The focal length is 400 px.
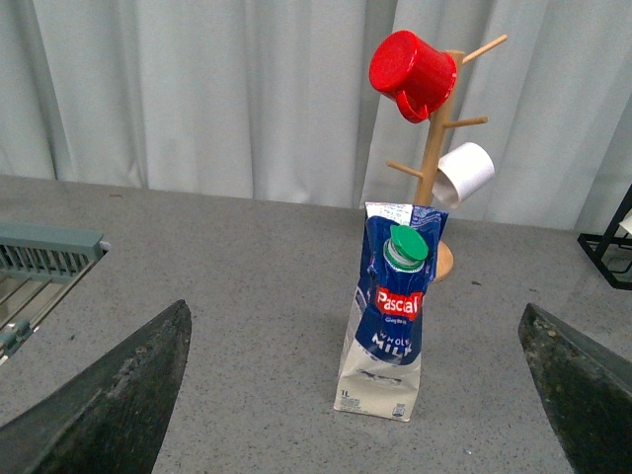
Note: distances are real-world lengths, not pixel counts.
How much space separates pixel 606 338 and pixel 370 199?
0.39 meters

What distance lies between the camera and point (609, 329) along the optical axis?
1.648ft

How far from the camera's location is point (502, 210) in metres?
0.71

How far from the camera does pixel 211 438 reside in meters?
0.35

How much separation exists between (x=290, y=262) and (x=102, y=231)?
0.31m

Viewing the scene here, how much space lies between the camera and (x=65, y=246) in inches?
22.97

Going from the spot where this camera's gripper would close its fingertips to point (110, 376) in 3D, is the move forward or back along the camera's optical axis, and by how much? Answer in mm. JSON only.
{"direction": "back", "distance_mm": 32}

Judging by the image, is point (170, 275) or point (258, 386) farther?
point (170, 275)

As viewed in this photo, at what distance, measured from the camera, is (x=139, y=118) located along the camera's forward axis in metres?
0.69

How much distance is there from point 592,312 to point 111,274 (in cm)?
65.4

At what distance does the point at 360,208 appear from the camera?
0.72m

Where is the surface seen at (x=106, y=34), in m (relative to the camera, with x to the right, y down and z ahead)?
(-0.329, -0.329, 0.614)

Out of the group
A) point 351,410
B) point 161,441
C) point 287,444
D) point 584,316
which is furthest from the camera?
point 584,316

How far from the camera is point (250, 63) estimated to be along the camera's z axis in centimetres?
61.7

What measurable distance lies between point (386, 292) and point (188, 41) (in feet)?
1.73

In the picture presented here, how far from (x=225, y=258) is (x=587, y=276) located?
1.794ft

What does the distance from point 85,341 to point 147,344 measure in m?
0.43

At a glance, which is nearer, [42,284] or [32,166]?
[42,284]

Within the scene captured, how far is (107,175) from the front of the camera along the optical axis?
2.428 ft

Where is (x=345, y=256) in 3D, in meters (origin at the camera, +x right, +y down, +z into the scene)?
(0.045, 0.020, 0.599)

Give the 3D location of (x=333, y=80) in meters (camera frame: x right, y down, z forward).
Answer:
(0.027, -0.249, 0.602)

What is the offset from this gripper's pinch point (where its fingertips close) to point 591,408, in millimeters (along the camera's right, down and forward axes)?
(44, 14, -25)

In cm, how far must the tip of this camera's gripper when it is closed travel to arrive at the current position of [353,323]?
28.5

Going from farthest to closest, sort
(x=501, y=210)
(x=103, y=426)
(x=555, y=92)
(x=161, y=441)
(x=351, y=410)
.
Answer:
1. (x=501, y=210)
2. (x=555, y=92)
3. (x=351, y=410)
4. (x=161, y=441)
5. (x=103, y=426)

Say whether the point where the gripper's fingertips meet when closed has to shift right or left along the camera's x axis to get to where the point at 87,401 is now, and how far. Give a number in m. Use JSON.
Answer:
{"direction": "left", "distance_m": 0.048}

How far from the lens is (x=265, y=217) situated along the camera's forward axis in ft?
2.23

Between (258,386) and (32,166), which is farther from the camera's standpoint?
(32,166)
